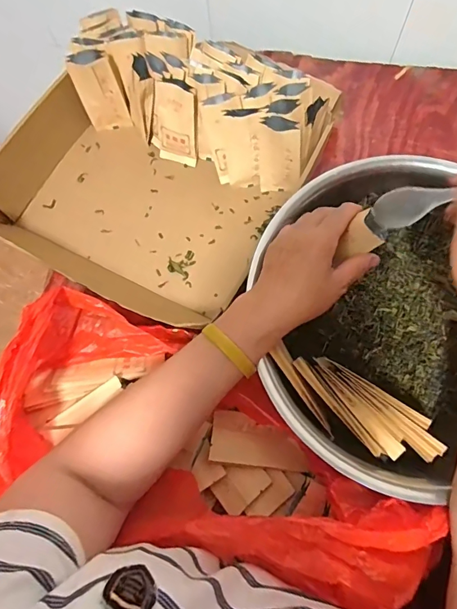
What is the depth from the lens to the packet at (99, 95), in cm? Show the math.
Opposite edges: (82, 50), (115, 129)
Real span parallel to the image plane ≈ 11.2 cm
Apparent span = √((115 - 82)² + (129 - 50)²) = 86 px
Focal length ≈ 410 px
Depth = focal length × real span / apparent span = 410 × 11.2 / 86 = 53.4 cm
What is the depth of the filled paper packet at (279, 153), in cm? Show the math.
Opposite edges: (278, 115), (278, 191)
Real span parallel to the image plane ≈ 9.4 cm
Apparent span = 191 - 115 = 76 px
Depth = focal length × real span / apparent span = 410 × 9.4 / 76 = 50.7 cm
